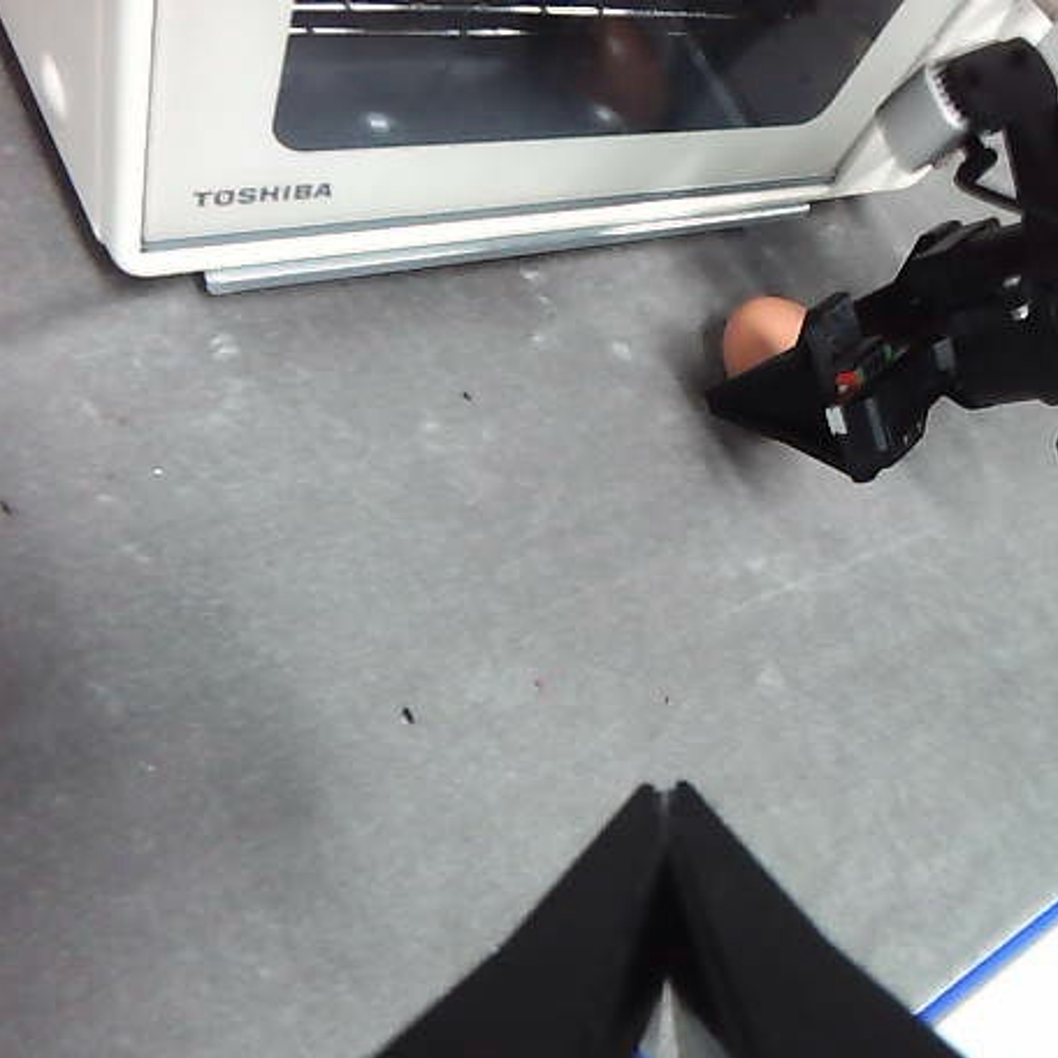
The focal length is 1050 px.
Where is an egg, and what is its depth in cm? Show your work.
Location: (766, 325)
Edge pixels: (722, 348), (807, 306)
Apparent size = √((807 − 722)² + (348 − 306)²) = 95 px
True size ≈ 4.0 cm
Depth = focal length × true size / apparent size = 1050 × 4.0 / 95 = 44.2 cm
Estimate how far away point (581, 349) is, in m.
0.413
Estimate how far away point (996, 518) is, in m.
0.475
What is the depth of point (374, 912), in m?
0.289
